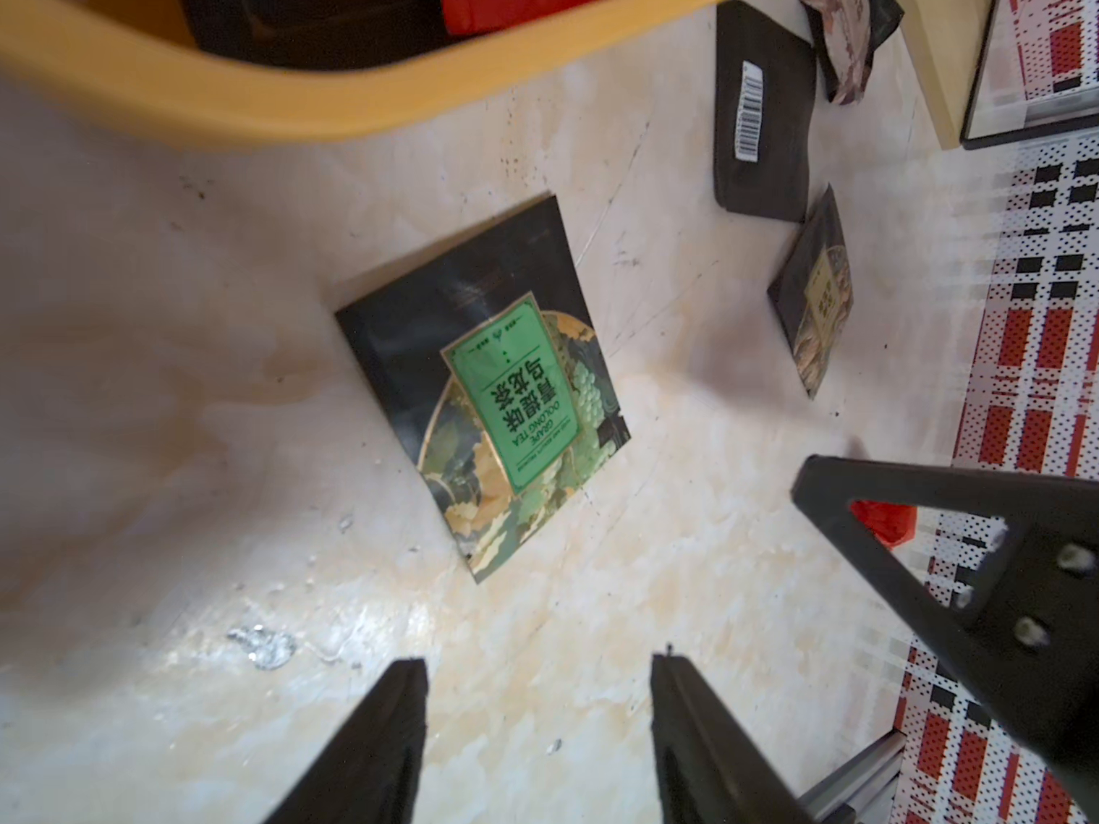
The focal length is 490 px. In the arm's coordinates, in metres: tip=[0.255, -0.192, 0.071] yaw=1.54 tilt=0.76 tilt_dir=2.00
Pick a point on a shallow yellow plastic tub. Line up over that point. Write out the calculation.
Shallow yellow plastic tub: pixel (112, 55)
Spot straight below the gripper: (398, 566)
Error right in the image ≈ -0.054 m
Error up in the image ≈ 0.087 m
Image right, in the arm's axes = (cos(yaw), sin(yaw)) = (cos(1.54), sin(1.54)) = (0.031, 1.000)
Image up, in the arm's axes = (-sin(yaw), cos(yaw)) = (-1.000, 0.031)
Move = error right × image right + error up × image up = -0.054 × (0.031, 1.000) + 0.087 × (-1.000, 0.031) = (-0.089, -0.051) m
New position = tip + move = (0.255, -0.192) + (-0.089, -0.051) = (0.166, -0.243) m
Distance to move = √((-0.089)² + (-0.051)²) = 0.103 m
Lined up before moving (within 0.02 m)? 0.103 ≥ 0.02, so no
